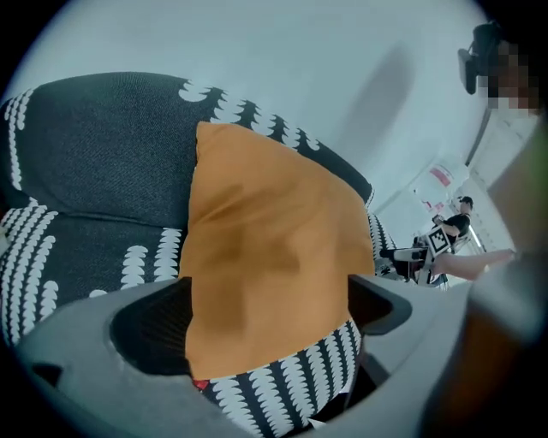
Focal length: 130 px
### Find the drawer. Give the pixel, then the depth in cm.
I can't spot any drawer.

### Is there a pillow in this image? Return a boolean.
True

